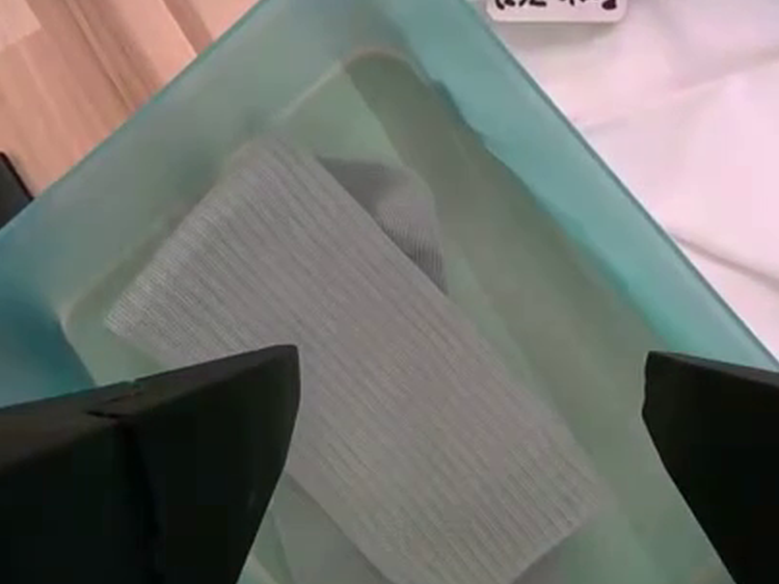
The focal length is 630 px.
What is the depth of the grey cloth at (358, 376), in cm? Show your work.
Real span ~ 16.5 cm
Opposite edges: (185, 219), (548, 548)
Apparent span = sqrt((548 - 185)**2 + (548 - 219)**2) = 490 px
Depth = focal length * real span / apparent span = 630 * 16.5 / 490 = 21.2 cm
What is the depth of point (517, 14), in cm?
21.7
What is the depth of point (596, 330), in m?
0.236
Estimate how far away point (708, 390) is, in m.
0.093
